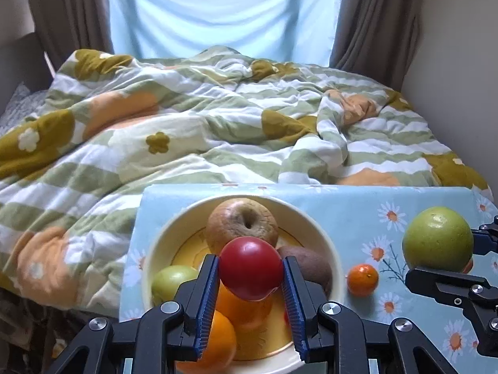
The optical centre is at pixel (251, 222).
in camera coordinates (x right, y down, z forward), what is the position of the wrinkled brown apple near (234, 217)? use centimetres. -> (-1.6, 1.6, 22.3)
